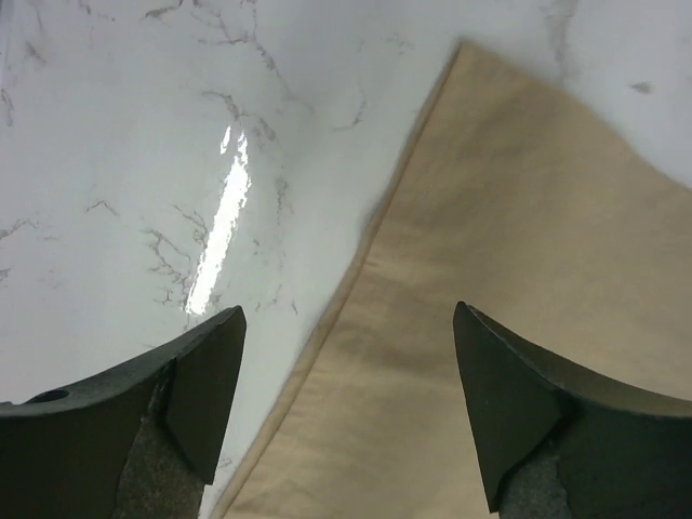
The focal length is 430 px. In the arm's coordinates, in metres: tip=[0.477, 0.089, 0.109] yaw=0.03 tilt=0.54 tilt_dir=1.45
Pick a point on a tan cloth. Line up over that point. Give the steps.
Tan cloth: pixel (524, 213)
Where the gripper would land: (333, 238)
Gap right in the picture ≈ 0.109 m
Gap up in the picture ≈ 0.012 m
Picture right, in the arm's axes = (cos(yaw), sin(yaw)) = (cos(0.03), sin(0.03)) = (1.000, 0.030)
Picture up, in the arm's axes = (-sin(yaw), cos(yaw)) = (-0.030, 1.000)
Move = gap right × picture right + gap up × picture up = 0.109 × (1.000, 0.030) + 0.012 × (-0.030, 1.000) = (0.109, 0.015) m
Target = tip + move = (0.477, 0.089) + (0.109, 0.015) = (0.586, 0.104) m
Distance to move = √(0.109² + 0.015²) = 0.110 m
Lined up before the move (within 0.02 m)? 0.110 ≥ 0.02, so no
